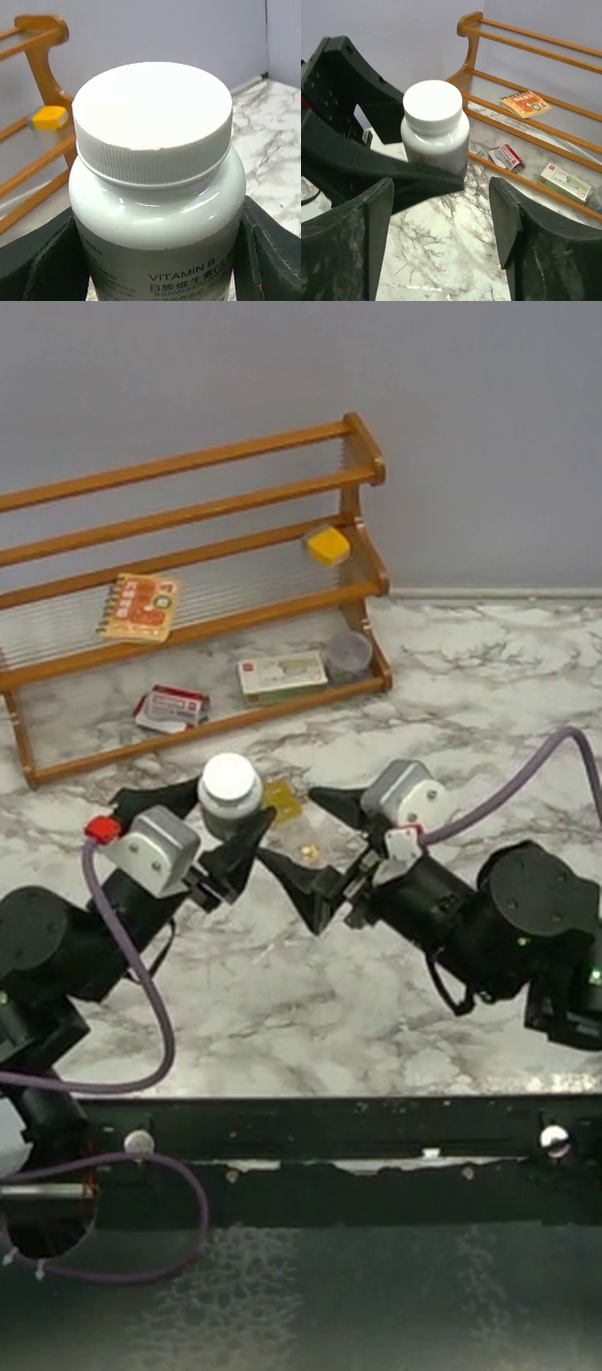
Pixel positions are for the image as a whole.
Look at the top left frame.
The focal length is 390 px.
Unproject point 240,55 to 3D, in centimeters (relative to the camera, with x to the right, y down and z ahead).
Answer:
(22.3, -23.5, 93.8)

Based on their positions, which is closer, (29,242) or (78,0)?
(29,242)

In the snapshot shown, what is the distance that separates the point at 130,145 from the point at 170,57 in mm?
768

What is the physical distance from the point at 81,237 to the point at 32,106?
61.4cm

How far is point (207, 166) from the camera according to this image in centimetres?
8.8

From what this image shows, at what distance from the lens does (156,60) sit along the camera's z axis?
2.637 feet

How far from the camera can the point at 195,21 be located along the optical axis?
82.0 centimetres

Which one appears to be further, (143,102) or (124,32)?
(124,32)

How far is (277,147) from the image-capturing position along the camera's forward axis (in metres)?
0.714

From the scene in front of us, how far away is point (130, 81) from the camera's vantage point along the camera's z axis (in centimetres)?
10.1

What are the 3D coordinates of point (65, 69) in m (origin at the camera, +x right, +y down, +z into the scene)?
(-0.151, -0.144, 0.700)

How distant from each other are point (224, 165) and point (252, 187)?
55.6 centimetres

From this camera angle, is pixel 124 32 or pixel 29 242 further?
pixel 124 32

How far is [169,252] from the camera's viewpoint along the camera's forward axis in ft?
0.309

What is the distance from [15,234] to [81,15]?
386 millimetres

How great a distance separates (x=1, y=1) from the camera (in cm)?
60.1

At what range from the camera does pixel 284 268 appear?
0.251 ft
